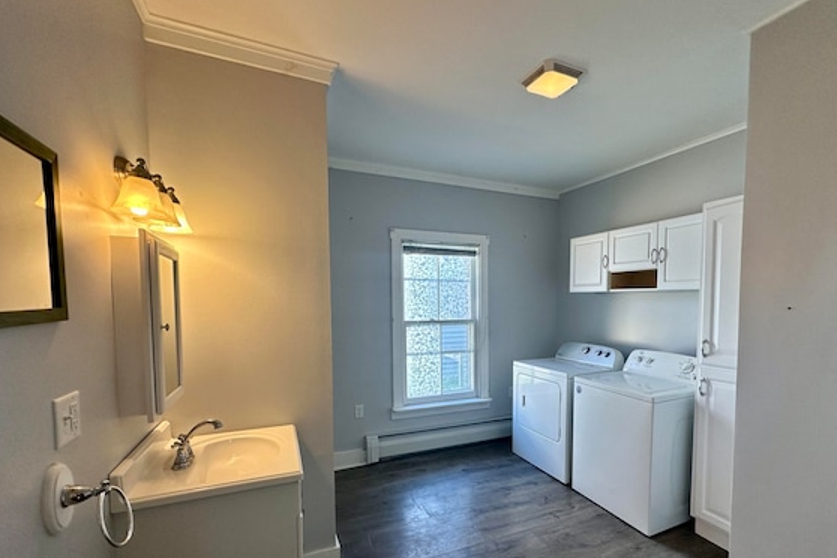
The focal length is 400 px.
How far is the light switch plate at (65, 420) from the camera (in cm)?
98.3
